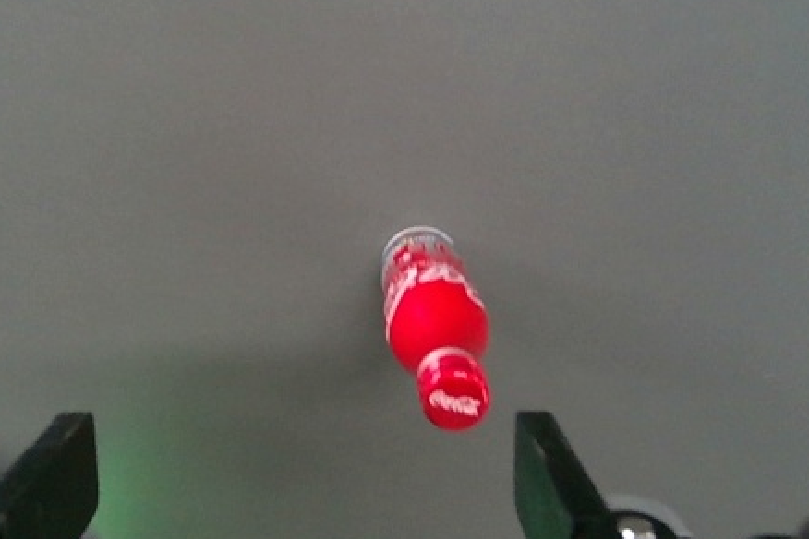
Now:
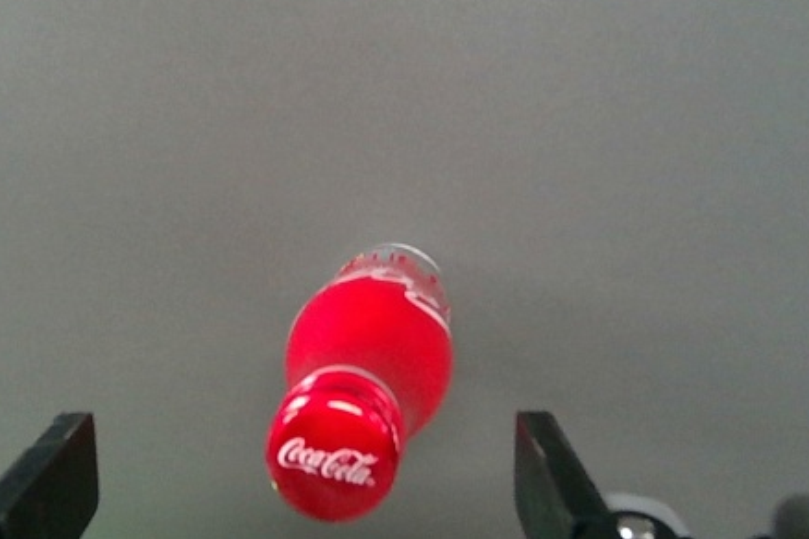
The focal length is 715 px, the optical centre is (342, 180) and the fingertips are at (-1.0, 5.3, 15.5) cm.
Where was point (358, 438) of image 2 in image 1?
[470, 391]
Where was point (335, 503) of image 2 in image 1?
[457, 422]
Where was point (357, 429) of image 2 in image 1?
[469, 386]
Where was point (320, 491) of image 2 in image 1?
[450, 418]
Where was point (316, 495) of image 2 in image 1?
[448, 419]
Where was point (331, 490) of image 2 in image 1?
[456, 417]
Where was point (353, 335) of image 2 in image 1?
[451, 327]
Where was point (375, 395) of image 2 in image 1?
[474, 367]
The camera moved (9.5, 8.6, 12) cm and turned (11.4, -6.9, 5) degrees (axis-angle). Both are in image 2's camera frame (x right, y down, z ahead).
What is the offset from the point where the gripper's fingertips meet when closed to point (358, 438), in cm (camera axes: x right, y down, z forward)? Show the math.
Match in image 1: (470, 391)
Lens distortion: small
With the camera's turn undone = (470, 391) rotated by (-11.4, 6.9, -5) degrees = (604, 550)
Shift in x = 604 - 358 = 246 px
Pixels from centre = 604 - 342 = 262 px
Depth = (focal length * move right - pixels from centre * move ahead) / shift = (715 * 9.5 - 262 * 12) / 246 = (6792.5 - 3144) / 246 = 3648.5 / 246 = 14.8 cm
Right of the camera = (x - centre x) * depth / focal length = (358 - 342) * 14.8 / 715 = 0.3 cm
Down from the camera = (y - centre y) * depth / focal length = (438 - 180) * 14.8 / 715 = 5.3 cm
Offset = (right, down, depth) - fingertips = (0.3, 5.3, 14.8) - (-1.0, 5.3, 15.5) = (1.3, 0.0, -0.7) cm
Between the fingers? yes
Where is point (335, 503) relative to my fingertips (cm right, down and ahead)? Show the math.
Match in image 1: (457, 422)
Lens distortion: small
With the camera's turn undone = (457, 422) rotated by (-11.4, 6.9, -5) degrees = (594, 588)
Shift in x = 594 - 335 = 259 px
Pixels from centre = 594 - 342 = 252 px
Depth = (focal length * move right - pixels from centre * move ahead) / shift = (715 * 9.5 - 252 * 12) / 259 = (6792.5 - 3024) / 259 = 3768.5 / 259 = 14.6 cm
Right of the camera = (x - centre x) * depth / focal length = (335 - 342) * 14.6 / 715 = -0.1 cm
Down from the camera = (y - centre y) * depth / focal length = (503 - 180) * 14.6 / 715 = 6.6 cm
Offset = (right, down, depth) - fingertips = (-0.1, 6.6, 14.6) - (-1.0, 5.3, 15.5) = (0.9, 1.3, -0.9) cm
Between the fingers? maybe
